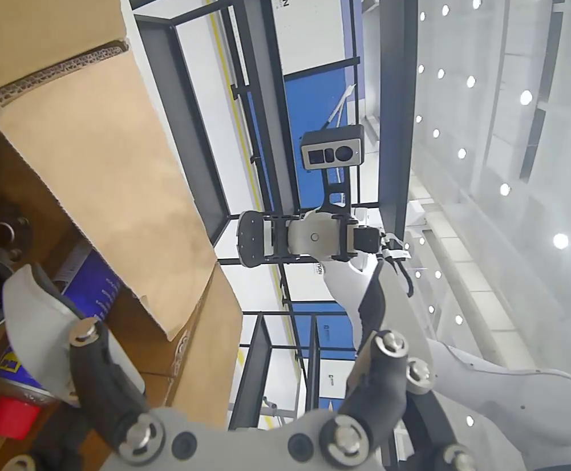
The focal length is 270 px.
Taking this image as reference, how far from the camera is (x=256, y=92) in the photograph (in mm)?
681

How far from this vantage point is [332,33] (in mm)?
2424

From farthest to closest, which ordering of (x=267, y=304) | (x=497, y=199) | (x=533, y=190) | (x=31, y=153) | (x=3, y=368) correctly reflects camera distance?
1. (x=497, y=199)
2. (x=533, y=190)
3. (x=267, y=304)
4. (x=3, y=368)
5. (x=31, y=153)

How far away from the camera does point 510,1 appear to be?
3616 mm

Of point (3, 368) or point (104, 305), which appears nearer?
point (3, 368)

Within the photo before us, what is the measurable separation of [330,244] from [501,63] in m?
5.205

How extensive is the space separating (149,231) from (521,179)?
529.4 cm

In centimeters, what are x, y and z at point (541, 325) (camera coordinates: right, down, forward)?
(368.1, 128.1, 412.7)

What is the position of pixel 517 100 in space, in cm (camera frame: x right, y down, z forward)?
(308.7, -180.1, 395.4)

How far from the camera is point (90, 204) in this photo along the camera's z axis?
0.161 metres

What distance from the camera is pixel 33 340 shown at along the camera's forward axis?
0.203ft

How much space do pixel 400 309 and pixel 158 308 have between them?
0.197 m

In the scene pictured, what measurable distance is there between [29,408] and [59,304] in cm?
21.7

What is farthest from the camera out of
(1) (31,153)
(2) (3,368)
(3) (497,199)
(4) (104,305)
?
(3) (497,199)

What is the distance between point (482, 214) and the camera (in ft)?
16.157

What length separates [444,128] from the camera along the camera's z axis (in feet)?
17.221

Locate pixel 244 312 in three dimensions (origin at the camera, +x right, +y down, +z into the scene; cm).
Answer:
(-26.4, 51.0, 176.8)

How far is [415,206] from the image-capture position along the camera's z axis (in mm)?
5246

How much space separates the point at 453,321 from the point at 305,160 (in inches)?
206.86

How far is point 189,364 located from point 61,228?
0.206 meters

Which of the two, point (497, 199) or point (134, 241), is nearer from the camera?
point (134, 241)

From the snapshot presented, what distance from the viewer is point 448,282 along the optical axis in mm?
4852

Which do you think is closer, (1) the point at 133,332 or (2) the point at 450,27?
(1) the point at 133,332
